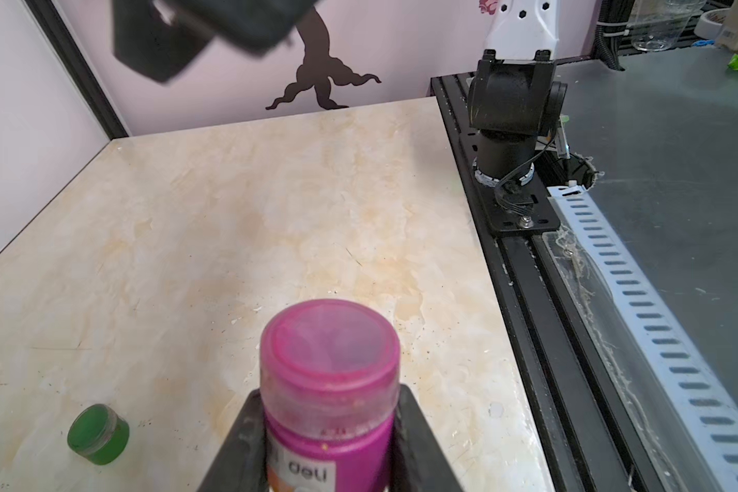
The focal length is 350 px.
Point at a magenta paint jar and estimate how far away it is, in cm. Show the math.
Position in the image: (331, 349)
Opposite edges: (264, 410), (394, 410)
Size in the image = 394 - 264 = 130 px
Physical size ~ 2.9 cm
Depth = focal length * physical size / size in the image = 350 * 2.9 / 130 = 7.8 cm
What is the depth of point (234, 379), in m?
0.33
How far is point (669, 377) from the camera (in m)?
0.26
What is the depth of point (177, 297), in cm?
41.1
